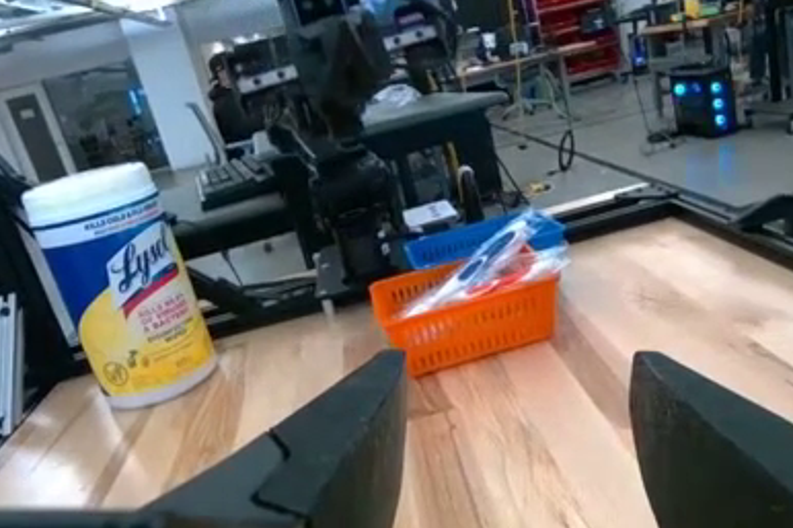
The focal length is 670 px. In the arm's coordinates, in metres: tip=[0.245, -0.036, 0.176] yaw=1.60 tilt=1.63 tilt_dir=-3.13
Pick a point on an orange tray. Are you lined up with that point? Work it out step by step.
Orange tray: pixel (504, 321)
Where the gripper would land if lowered straight down: below the image
Gap right in the image ≈ -0.005 m
Gap up in the image ≈ 0.392 m
Image right, in the arm's axes = (cos(yaw), sin(yaw)) = (cos(1.60), sin(1.60)) = (-0.029, 1.000)
Image up, in the arm's axes = (-sin(yaw), cos(yaw)) = (-1.000, -0.029)
Move = gap right × image right + gap up × image up = -0.005 × (-0.029, 1.000) + 0.392 × (-1.000, -0.029) = (-0.392, -0.016) m
Goal = tip + move = (0.245, -0.036) + (-0.392, -0.016) = (-0.147, -0.052) m
Distance to move = √((-0.392)² + (-0.016)²) = 0.392 m
Lined up (within 0.02 m)? 0.392 ≥ 0.02, so no
